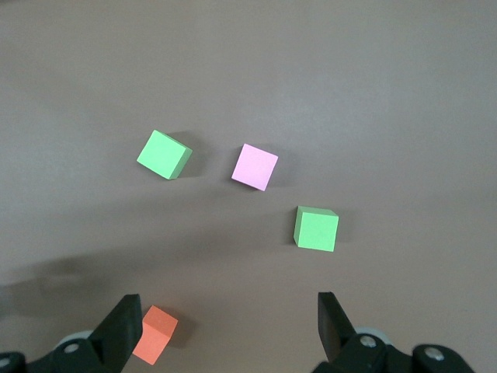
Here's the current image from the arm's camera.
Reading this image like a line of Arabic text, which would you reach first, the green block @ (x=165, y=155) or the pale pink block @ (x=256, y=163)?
the pale pink block
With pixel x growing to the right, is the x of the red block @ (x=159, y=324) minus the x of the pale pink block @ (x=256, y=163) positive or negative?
negative
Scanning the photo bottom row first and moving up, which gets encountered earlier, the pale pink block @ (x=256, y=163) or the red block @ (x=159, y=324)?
the red block
